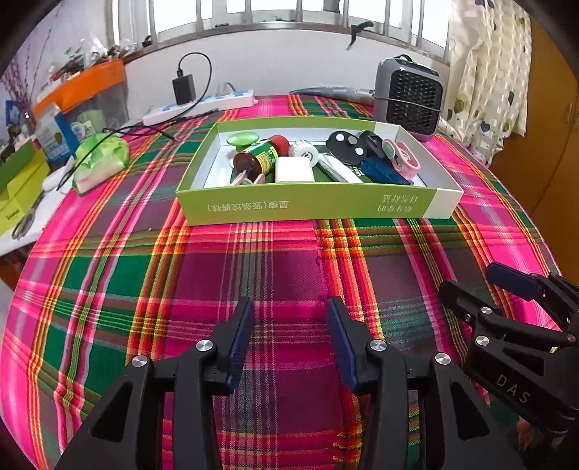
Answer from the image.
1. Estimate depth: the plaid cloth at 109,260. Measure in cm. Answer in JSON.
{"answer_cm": 14.5}
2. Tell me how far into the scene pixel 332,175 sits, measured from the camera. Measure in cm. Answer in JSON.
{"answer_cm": 19.7}
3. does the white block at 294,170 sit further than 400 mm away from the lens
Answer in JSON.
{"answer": false}
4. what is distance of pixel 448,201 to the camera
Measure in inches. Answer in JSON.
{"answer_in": 6.2}
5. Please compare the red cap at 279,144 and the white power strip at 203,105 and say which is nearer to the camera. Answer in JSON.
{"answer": "red cap"}
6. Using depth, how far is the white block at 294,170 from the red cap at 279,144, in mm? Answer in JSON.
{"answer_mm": 41}
